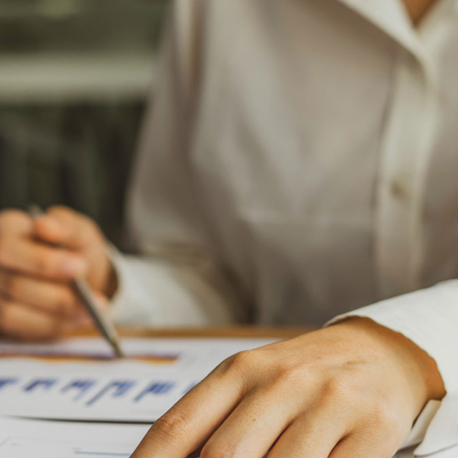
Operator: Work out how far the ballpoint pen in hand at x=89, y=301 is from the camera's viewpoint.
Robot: 82.0cm or so.
